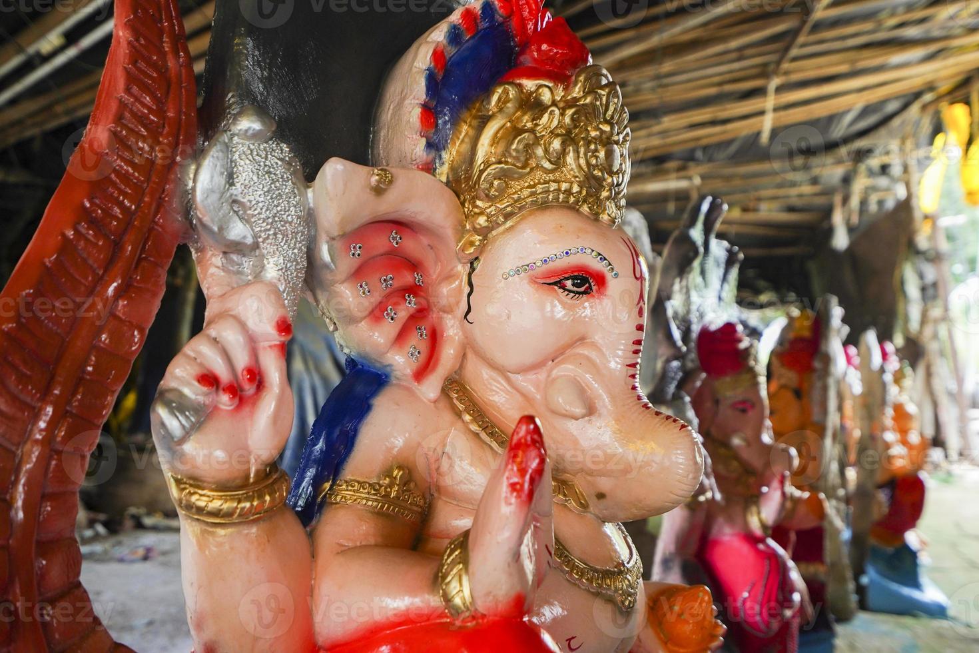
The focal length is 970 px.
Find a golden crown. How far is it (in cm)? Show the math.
Pixel: (541, 152)
Endpoints: (450, 187), (627, 116)
Apparent size = sqrt((627 - 450)**2 + (187 - 116)**2) = 191 px
Physical size ~ 17.1 cm
Depth = focal length * physical size / apparent size = 970 * 17.1 / 191 = 86.8 cm
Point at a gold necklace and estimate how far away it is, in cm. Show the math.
Pixel: (572, 496)
Endpoints: (447, 380), (635, 605)
Apparent size = sqrt((635 - 447)**2 + (605 - 380)**2) = 293 px
Physical size ~ 26.2 cm
Depth = focal length * physical size / apparent size = 970 * 26.2 / 293 = 86.7 cm
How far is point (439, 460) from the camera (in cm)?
84.2
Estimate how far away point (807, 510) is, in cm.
181.1
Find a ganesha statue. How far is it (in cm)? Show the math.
Pixel: (900, 505)
Endpoints: (890, 342), (902, 613)
Apparent size = sqrt((902 - 890)**2 + (613 - 342)**2) = 271 px
Physical size ~ 73.0 cm
Depth = focal length * physical size / apparent size = 970 * 73.0 / 271 = 261.3 cm
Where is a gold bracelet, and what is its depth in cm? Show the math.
Pixel: (229, 498)
Endpoints: (173, 501), (288, 494)
Apparent size = sqrt((288 - 173)**2 + (501 - 494)**2) = 115 px
Physical size ~ 8.1 cm
Depth = focal length * physical size / apparent size = 970 * 8.1 / 115 = 68.3 cm
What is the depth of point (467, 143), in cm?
88.3
